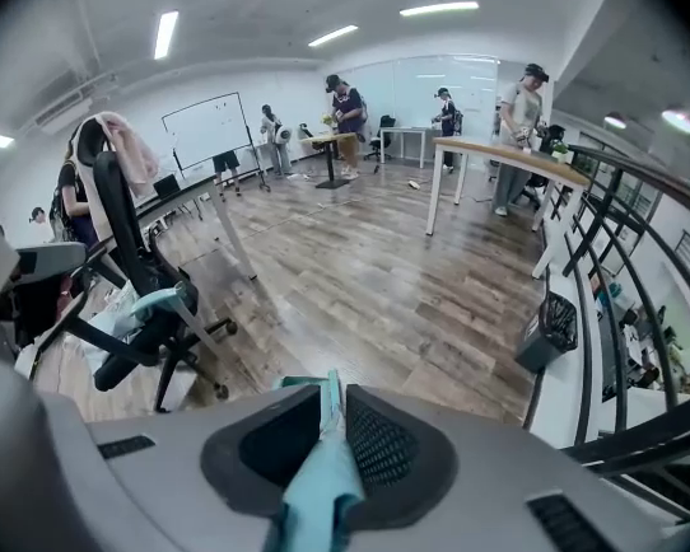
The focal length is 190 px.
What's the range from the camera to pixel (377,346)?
That's 89.2 cm.

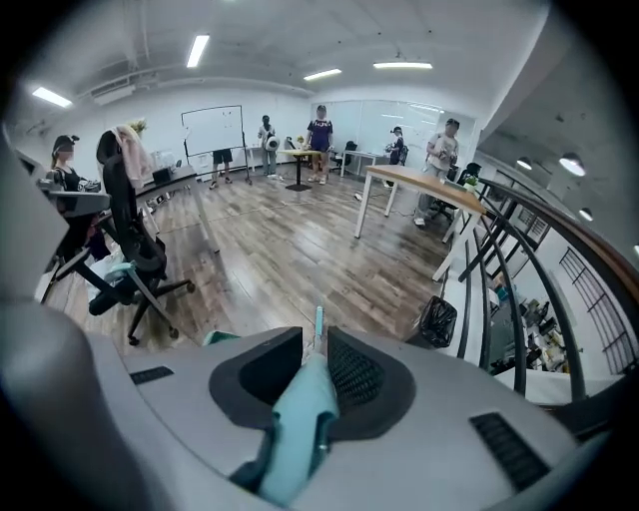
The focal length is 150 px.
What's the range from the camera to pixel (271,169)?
That's 372.5 cm.

